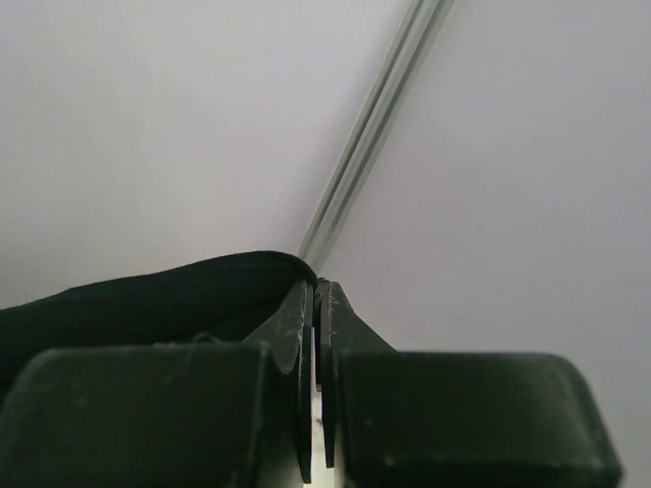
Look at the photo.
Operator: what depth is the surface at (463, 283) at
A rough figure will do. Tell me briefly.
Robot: I'd estimate 39 centimetres.
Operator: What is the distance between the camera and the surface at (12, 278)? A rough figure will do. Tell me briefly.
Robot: The surface at (12, 278) sits about 44 centimetres away.
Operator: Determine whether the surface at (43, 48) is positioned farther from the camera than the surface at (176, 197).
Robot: No
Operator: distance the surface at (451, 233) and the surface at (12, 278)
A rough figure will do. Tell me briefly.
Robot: 48 centimetres or so.
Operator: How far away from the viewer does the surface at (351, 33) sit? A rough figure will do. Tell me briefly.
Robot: Estimated at 42 centimetres.
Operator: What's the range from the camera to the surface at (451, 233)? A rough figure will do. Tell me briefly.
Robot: Around 40 centimetres.
